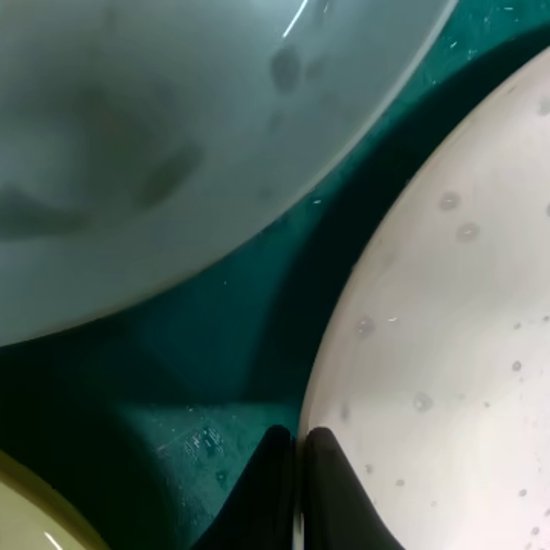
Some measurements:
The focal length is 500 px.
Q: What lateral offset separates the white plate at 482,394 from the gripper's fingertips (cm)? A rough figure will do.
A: 4cm to the right
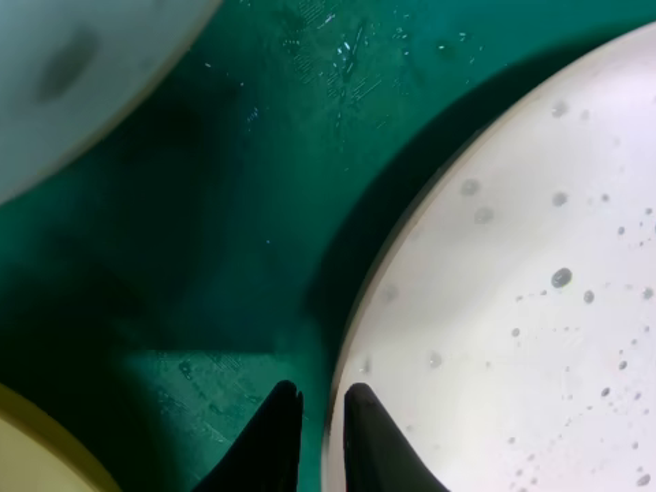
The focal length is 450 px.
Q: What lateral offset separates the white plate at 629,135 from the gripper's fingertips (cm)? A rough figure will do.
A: 7cm to the right
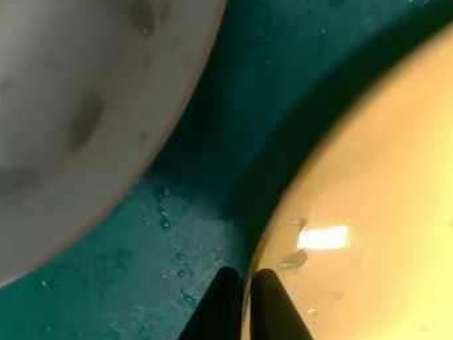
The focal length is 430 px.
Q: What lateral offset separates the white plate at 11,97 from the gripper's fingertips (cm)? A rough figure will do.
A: 5cm to the left
